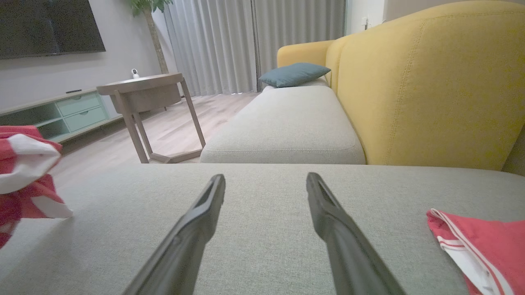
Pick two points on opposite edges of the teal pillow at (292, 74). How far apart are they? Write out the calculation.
Physical span ≈ 51.2 cm
Opposite edges: (265, 82), (325, 66)
Span in pixels = sqrt((325 - 265)^2 + (82 - 66)^2) = 62 px
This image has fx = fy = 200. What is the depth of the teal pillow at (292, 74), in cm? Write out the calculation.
Depth = focal length * physical span / span in pixels = 200 * 51.2 / 62 = 165.2 cm
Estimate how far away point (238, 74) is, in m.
3.717
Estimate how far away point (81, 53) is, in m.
2.170
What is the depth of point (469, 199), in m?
0.306
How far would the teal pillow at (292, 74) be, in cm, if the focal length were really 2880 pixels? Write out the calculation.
Depth = focal length * physical span / span in pixels = 2880 * 51.2 / 62 = 2378.3 cm
